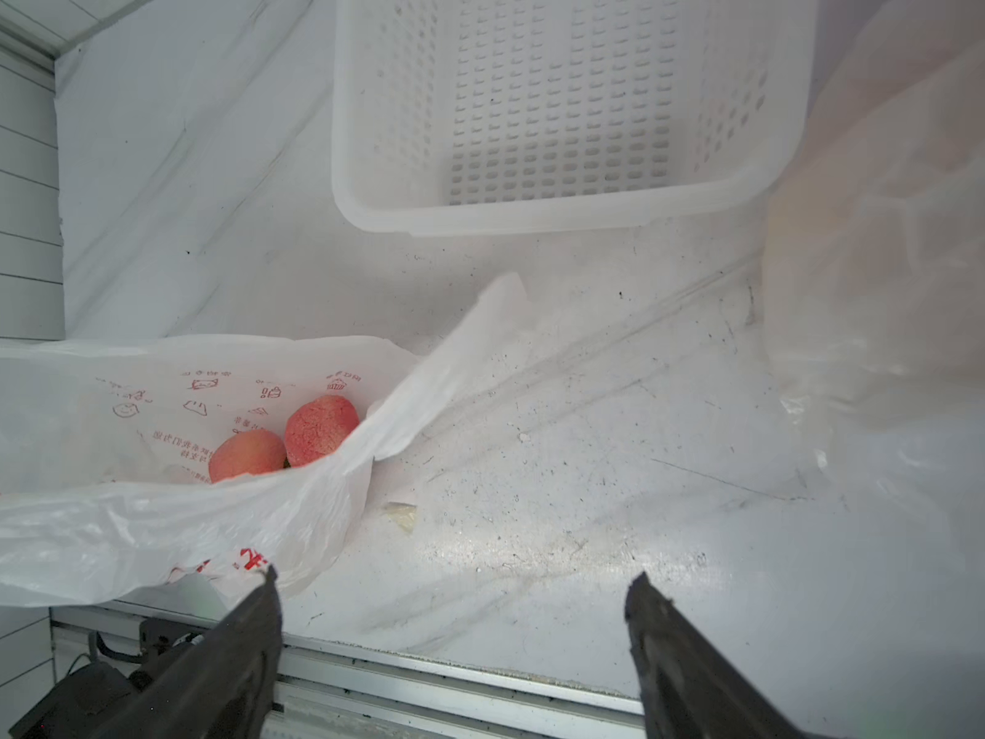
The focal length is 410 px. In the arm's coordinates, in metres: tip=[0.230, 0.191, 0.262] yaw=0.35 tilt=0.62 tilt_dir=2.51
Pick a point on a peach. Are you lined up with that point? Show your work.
Peach: at (322, 422)
Going straight down, the gripper lands at: (573, 452)
Gap right in the image ≈ -0.180 m
Gap up in the image ≈ 0.021 m
Image right, in the arm's axes = (cos(yaw), sin(yaw)) = (cos(0.35), sin(0.35)) = (0.939, 0.343)
Image up, in the arm's axes = (-sin(yaw), cos(yaw)) = (-0.343, 0.939)
Move = gap right * image right + gap up * image up = -0.180 * (0.939, 0.343) + 0.021 * (-0.343, 0.939) = (-0.176, -0.042) m
Goal = tip + move = (0.230, 0.191) + (-0.176, -0.042) = (0.054, 0.149) m
Distance to move = sqrt((-0.176)^2 + (-0.042)^2) = 0.181 m
Lined up (within 0.02 m)? 0.181 >= 0.02, so no
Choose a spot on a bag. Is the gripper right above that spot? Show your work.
Bag: at (913, 252)
Going straight down, the gripper lands at: (573, 452)
Gap right in the image ≈ 0.142 m
Gap up in the image ≈ 0.097 m
Image right, in the arm's axes = (cos(yaw), sin(yaw)) = (cos(0.35), sin(0.35)) = (0.939, 0.343)
Image up, in the arm's axes = (-sin(yaw), cos(yaw)) = (-0.343, 0.939)
Move = gap right * image right + gap up * image up = 0.142 * (0.939, 0.343) + 0.097 * (-0.343, 0.939) = (0.100, 0.140) m
Goal = tip + move = (0.230, 0.191) + (0.100, 0.140) = (0.330, 0.331) m
Distance to move = sqrt(0.100^2 + 0.140^2) = 0.172 m
Lined up (within 0.02 m)? 0.172 >= 0.02, so no
